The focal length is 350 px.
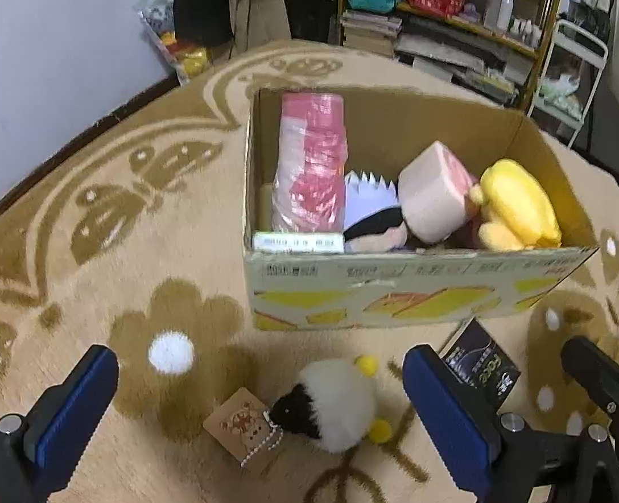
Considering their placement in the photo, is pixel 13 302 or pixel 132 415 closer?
pixel 132 415

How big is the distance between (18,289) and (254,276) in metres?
0.256

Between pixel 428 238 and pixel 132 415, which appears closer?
pixel 132 415

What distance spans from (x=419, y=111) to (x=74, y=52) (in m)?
1.089

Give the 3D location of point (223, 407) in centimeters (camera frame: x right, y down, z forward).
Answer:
(-5.4, 10.3, 21.1)

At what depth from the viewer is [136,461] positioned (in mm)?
181

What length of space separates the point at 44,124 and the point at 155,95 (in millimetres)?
467

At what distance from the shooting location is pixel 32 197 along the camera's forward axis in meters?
0.313

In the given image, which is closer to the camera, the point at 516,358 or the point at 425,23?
the point at 516,358

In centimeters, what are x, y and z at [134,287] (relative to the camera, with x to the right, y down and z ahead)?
(-13.8, 2.9, 25.4)

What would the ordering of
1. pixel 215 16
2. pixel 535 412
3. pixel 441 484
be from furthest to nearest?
pixel 215 16
pixel 535 412
pixel 441 484

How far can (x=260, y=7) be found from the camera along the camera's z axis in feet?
3.083

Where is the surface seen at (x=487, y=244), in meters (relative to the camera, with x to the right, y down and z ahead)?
(0.113, -0.004, 0.202)

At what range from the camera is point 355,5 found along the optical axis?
0.909 m

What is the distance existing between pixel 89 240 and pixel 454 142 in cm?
35.0

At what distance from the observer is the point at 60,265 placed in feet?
0.880

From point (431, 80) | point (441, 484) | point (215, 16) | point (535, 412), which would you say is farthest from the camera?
point (215, 16)

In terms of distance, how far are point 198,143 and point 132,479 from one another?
0.344 meters

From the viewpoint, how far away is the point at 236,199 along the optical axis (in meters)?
0.318

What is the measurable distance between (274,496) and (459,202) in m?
0.235

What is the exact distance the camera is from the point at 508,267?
0.615 feet

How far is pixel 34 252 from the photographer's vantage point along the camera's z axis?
271 millimetres

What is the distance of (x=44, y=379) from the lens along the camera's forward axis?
19.7 cm
